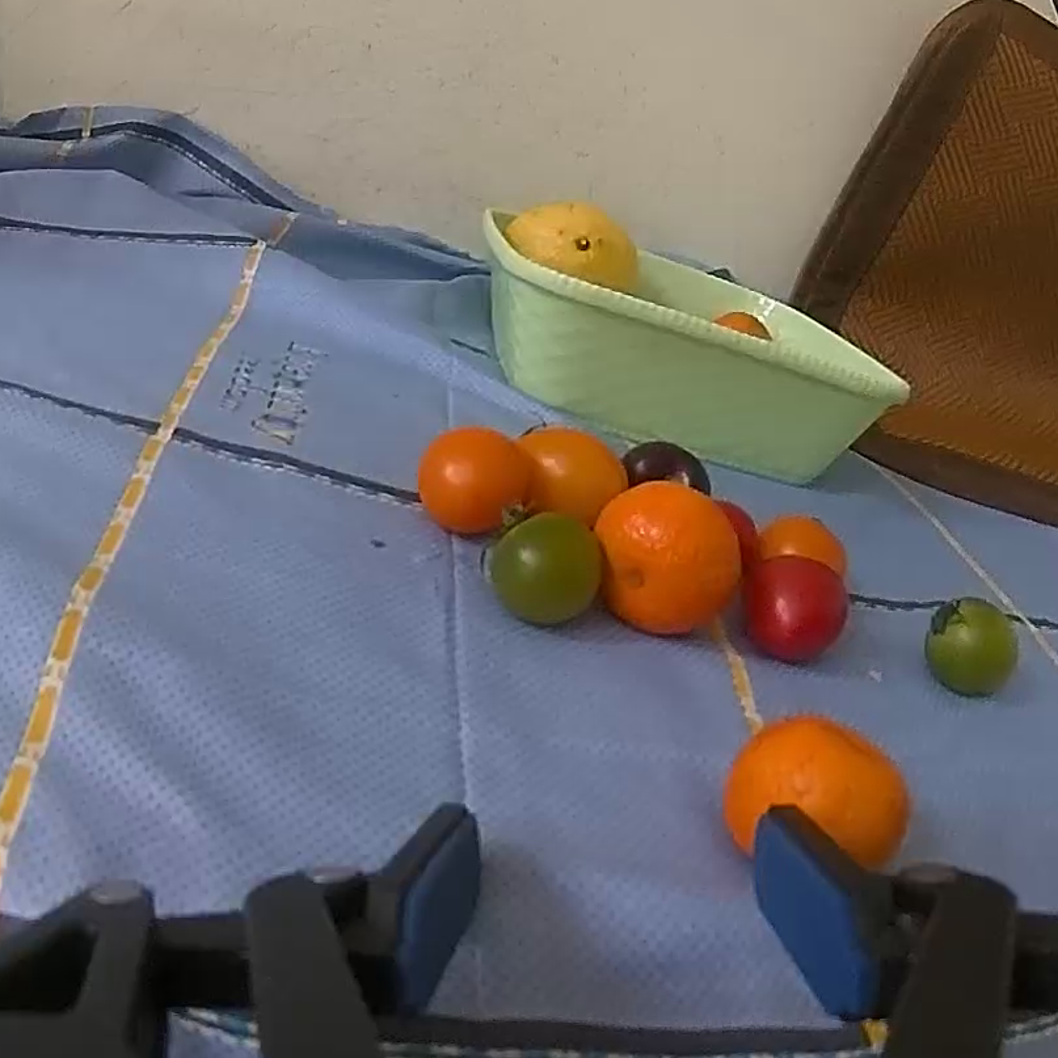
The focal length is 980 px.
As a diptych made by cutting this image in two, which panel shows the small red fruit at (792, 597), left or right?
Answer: right
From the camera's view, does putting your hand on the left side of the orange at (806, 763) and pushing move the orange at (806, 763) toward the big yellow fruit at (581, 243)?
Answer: no
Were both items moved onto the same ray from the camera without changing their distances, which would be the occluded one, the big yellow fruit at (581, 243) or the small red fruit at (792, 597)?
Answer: the big yellow fruit
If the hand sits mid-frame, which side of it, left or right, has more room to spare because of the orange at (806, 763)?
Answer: left
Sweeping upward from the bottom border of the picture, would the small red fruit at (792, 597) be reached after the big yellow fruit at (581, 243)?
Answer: no
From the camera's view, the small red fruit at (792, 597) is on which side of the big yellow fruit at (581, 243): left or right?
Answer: right
